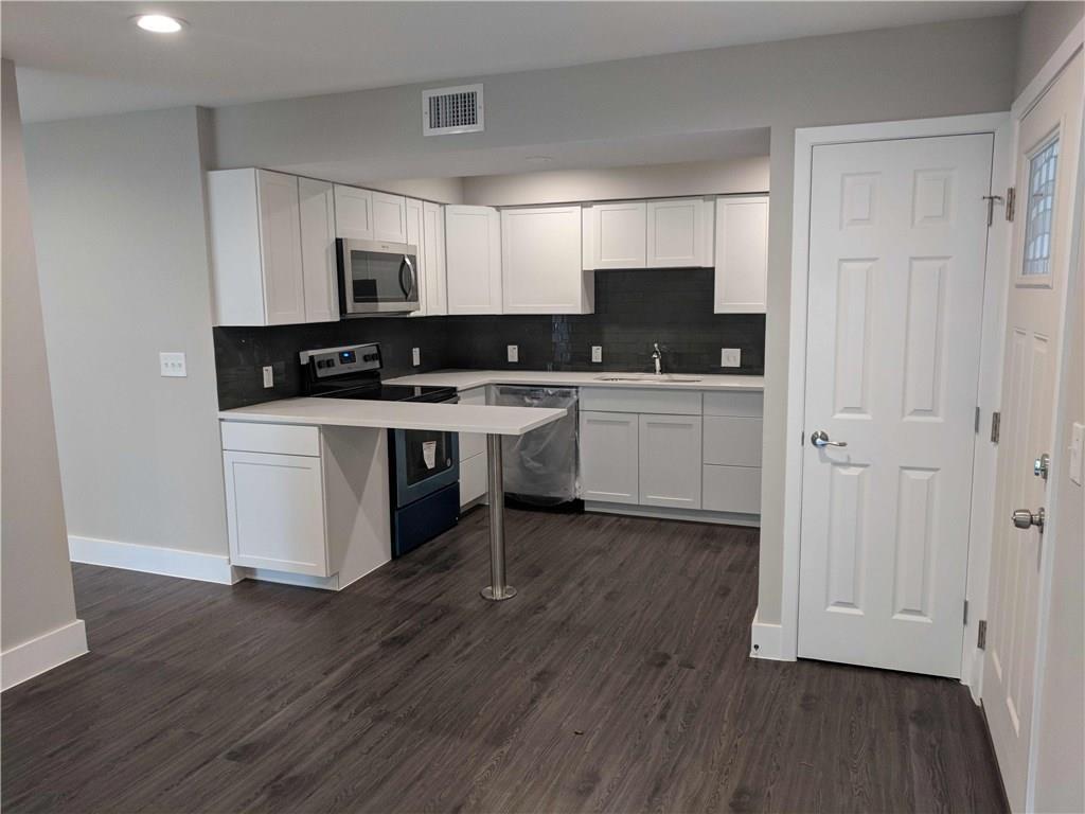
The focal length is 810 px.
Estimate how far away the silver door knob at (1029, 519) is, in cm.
217.9
